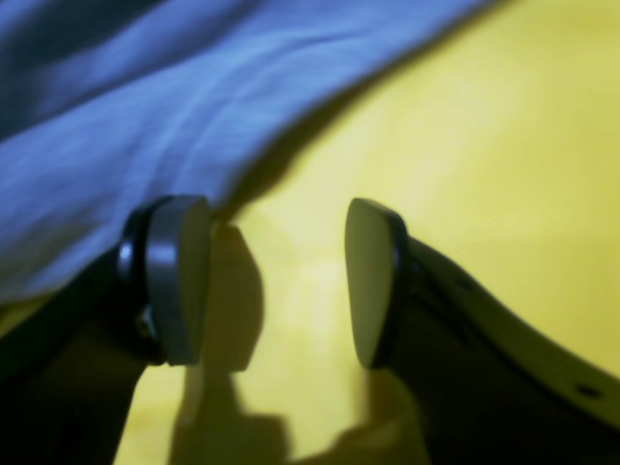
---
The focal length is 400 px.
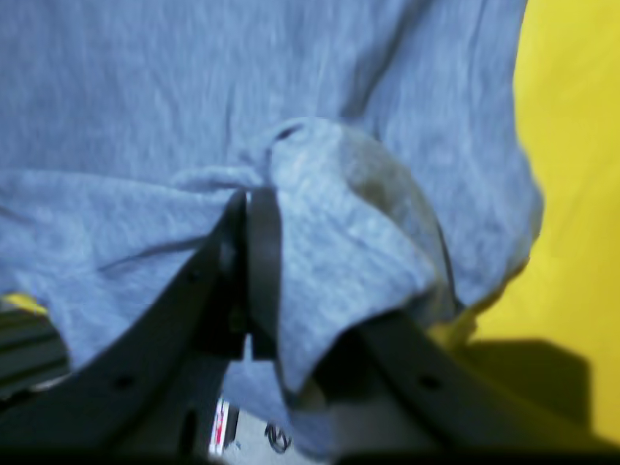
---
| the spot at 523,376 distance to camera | 19.0 centimetres |
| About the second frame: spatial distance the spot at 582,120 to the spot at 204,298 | 18.9 centimetres |
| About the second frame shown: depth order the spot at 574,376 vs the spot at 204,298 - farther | the spot at 574,376 |
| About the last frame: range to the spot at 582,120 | 18.9 centimetres |
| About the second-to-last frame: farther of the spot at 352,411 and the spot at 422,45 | the spot at 422,45 |
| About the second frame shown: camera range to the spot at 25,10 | 23.2 centimetres |
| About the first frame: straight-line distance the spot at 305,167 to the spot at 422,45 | 5.6 centimetres |
